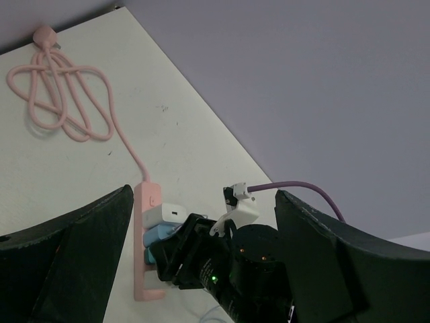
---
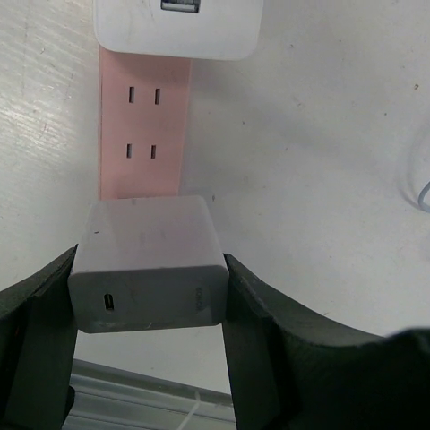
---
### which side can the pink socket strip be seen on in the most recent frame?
Left

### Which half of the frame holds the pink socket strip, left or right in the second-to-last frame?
Left

